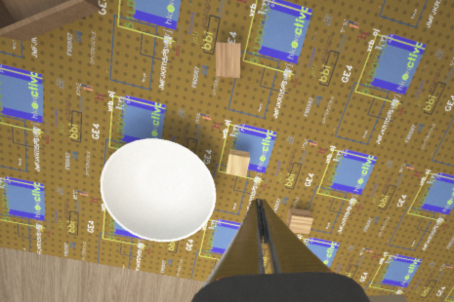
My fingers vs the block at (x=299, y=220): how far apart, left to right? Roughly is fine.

Right by 8 cm

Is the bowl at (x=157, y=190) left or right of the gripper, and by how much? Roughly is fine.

Left by 15 cm

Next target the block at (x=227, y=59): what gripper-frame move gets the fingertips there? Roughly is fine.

Left by 3 cm, then up by 10 cm, then forward by 17 cm

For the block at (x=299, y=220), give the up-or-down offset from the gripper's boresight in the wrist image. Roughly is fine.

Down by 13 cm

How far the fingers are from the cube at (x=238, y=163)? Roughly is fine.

17 cm

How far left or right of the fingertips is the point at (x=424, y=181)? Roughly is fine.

Right by 29 cm

